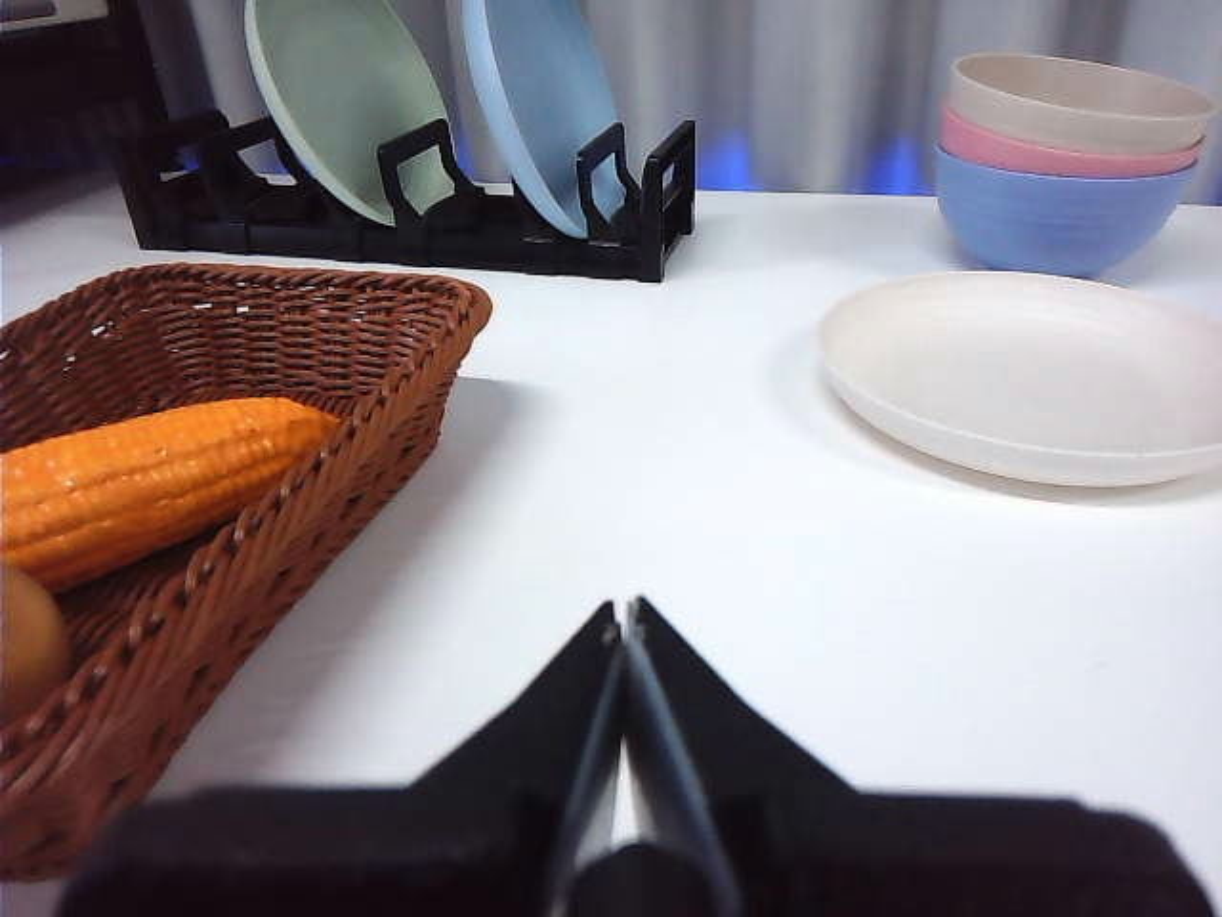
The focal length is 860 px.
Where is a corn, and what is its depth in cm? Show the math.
Pixel: (144, 484)
Edges: (148, 414), (186, 539)
Size in pixels = sqrt((186 - 148)^2 + (539 - 414)^2) = 131 px
True size ≈ 4.7 cm
Distance = focal length * true size / size in pixels = 860 * 4.7 / 131 = 30.9 cm
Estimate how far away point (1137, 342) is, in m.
0.438
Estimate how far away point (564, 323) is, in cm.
52.1
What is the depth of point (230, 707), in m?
0.266
